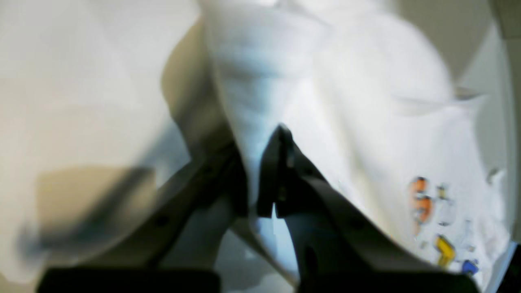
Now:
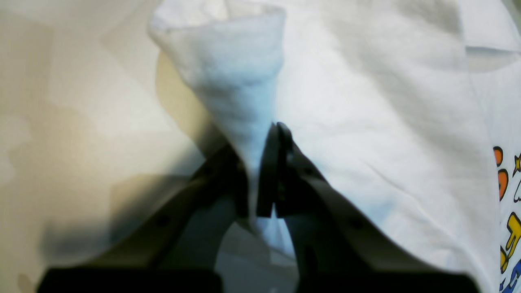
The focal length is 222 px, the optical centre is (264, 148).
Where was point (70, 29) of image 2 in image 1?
out of view
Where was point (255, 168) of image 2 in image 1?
moved
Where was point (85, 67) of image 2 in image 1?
out of view
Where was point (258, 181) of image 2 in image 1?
moved
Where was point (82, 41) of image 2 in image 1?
out of view
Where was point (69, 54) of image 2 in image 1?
out of view
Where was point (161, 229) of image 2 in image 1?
on the gripper
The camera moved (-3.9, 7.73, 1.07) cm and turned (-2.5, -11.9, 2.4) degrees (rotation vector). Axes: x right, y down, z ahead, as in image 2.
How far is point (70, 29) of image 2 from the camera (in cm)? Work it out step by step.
In image 1: out of view, so can't triangulate
Depth ≈ 10.3 cm
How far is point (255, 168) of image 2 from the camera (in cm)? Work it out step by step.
In image 1: it moved, so can't triangulate
Depth ≈ 9.7 cm
